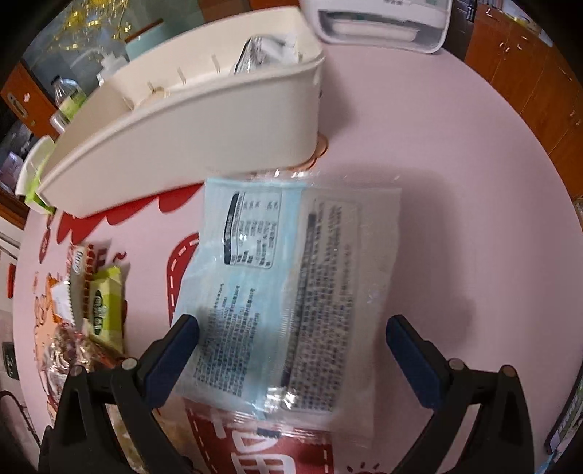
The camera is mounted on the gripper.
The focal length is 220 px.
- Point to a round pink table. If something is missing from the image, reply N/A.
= column 455, row 120
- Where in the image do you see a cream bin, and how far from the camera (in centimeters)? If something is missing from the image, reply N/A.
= column 189, row 124, 11 cm
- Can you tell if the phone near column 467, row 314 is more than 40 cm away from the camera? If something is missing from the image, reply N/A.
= N/A
